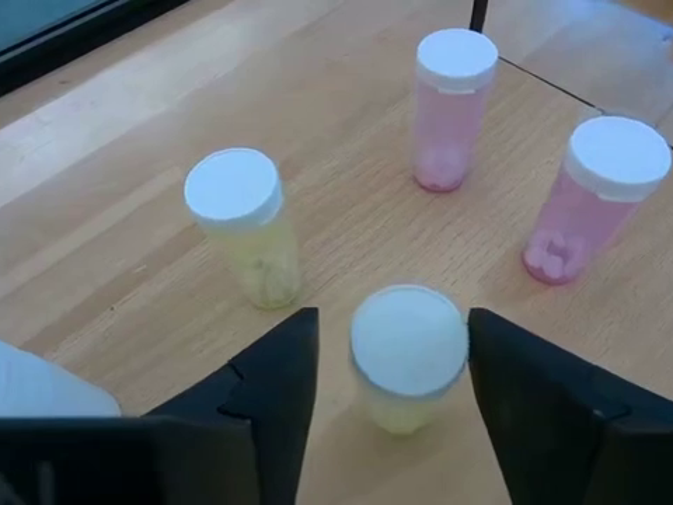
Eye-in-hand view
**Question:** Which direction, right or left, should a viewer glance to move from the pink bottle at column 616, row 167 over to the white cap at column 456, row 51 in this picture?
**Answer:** left

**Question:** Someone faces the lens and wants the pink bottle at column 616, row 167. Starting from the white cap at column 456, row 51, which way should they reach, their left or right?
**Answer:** left

